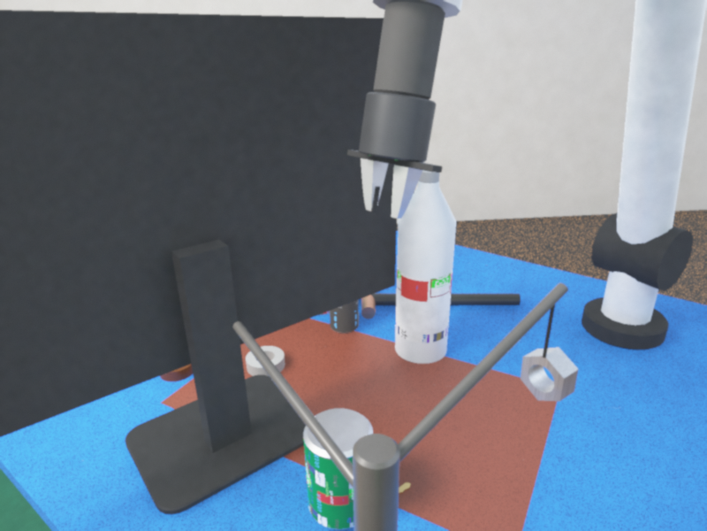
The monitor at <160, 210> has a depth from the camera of 52 centimeters.
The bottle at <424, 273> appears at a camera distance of 75 centimeters.
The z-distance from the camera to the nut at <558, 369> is 33 centimeters.
